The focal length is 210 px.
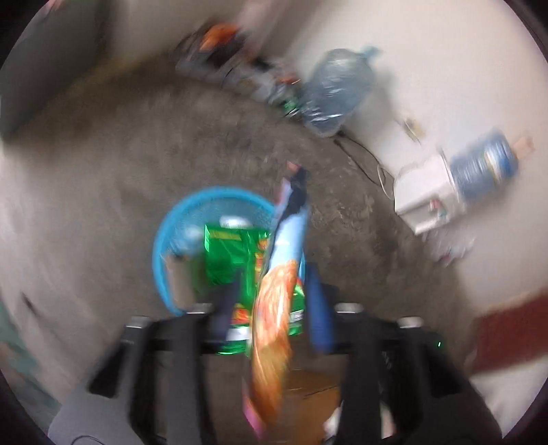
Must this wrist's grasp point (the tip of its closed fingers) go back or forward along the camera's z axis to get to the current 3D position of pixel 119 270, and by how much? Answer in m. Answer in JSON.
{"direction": "forward", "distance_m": 0.246}

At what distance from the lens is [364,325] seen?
68 millimetres

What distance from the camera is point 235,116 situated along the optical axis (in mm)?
689

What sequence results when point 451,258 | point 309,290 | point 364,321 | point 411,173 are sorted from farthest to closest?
1. point 451,258
2. point 411,173
3. point 309,290
4. point 364,321

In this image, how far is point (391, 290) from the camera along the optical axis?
2.545 ft

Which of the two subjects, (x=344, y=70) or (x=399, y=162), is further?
(x=399, y=162)

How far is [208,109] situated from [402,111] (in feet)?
3.01

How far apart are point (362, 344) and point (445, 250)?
1.52 metres

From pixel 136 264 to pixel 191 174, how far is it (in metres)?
0.28

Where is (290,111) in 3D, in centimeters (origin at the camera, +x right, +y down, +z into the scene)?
(6.6, -46.0, 82.7)

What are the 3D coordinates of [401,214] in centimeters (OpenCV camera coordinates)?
(69.1, -2.3, 101.0)

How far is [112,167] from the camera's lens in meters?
0.43

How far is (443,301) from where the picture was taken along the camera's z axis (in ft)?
3.48

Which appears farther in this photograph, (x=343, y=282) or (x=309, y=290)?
(x=343, y=282)

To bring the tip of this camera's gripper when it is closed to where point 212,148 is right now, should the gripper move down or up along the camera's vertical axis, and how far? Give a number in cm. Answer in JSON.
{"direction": "up", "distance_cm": 24.7}

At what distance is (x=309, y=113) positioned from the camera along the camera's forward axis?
84.1 cm

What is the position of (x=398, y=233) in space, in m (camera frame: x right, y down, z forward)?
(0.623, 0.080, 0.938)

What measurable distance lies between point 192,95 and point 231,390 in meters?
0.93

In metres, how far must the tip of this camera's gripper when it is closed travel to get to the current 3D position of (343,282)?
0.61

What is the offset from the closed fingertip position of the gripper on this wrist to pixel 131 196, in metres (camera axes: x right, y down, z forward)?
(-0.366, -0.091, 0.313)

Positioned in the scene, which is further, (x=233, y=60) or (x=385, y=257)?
(x=385, y=257)

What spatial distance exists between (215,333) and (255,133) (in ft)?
2.36

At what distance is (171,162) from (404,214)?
1.13 meters

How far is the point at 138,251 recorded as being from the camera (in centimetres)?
41.5

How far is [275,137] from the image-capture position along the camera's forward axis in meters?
0.74

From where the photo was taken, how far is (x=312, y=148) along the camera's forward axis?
813 mm

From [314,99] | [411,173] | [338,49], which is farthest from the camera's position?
[411,173]
